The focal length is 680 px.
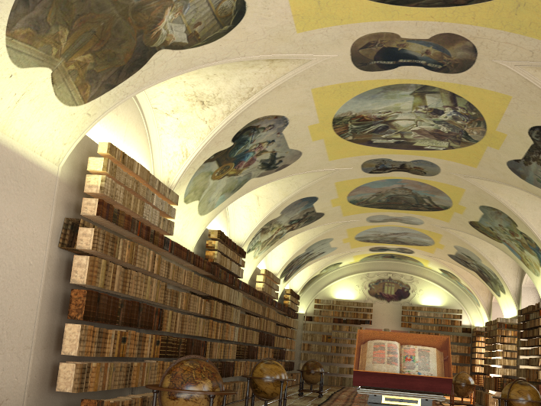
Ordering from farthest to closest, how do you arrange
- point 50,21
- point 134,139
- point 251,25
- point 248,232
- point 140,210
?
1. point 248,232
2. point 134,139
3. point 140,210
4. point 251,25
5. point 50,21

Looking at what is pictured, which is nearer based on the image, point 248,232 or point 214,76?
point 214,76

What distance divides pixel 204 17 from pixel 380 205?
16.2 metres

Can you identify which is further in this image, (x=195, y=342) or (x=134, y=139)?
(x=195, y=342)

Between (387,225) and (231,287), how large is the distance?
396 inches

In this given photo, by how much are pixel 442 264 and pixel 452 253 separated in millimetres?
4258

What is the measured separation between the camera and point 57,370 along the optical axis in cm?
1141

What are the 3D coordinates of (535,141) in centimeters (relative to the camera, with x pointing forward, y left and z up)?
(1551, -616, 143)

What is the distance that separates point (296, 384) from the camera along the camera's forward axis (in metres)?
35.1

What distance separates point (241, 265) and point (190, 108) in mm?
8679

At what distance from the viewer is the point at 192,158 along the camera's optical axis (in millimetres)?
15248

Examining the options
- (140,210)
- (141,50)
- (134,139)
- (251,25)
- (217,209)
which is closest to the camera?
(141,50)

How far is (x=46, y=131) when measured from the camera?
1035 cm

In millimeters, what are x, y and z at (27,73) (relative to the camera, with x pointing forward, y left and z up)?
(9348, 3234, 1713)

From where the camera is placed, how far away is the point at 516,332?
1109 inches

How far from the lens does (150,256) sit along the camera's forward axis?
13702 millimetres

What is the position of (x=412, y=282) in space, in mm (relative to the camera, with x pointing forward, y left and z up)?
(39109, -8302, -4651)

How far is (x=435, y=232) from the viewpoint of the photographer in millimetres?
29104

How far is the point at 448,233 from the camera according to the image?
28382mm

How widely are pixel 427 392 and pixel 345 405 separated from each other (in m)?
14.4

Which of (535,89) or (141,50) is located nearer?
(141,50)

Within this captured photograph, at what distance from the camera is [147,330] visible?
15349 millimetres

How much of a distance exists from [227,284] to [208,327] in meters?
2.61
